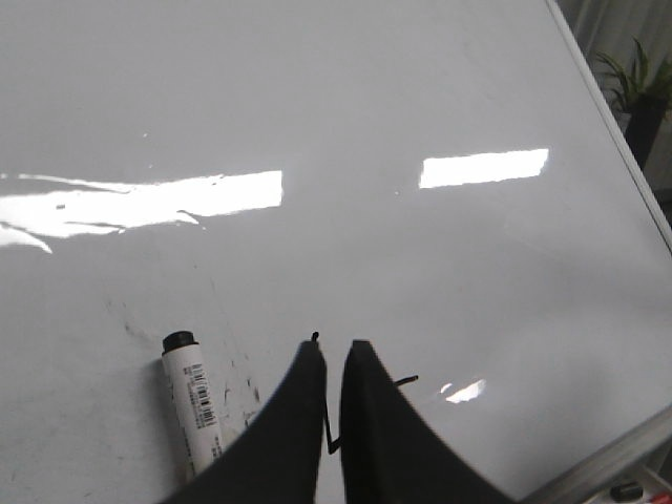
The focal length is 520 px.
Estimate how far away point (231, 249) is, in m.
0.27
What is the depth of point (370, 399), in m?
0.09
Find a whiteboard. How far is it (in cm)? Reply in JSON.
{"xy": [255, 175], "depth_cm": 29.6}
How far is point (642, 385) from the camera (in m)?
0.41
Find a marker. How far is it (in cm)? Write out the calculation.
Pixel: (183, 357)
Endpoints: (175, 406), (210, 397)
Apparent size = √((210 − 175)² + (406 − 397)²) = 36 px
Actual size ≈ 1.5 cm
Distance from the camera = focal length × actual size ÷ apparent size = 520 × 1.5 ÷ 36 = 21.7 cm
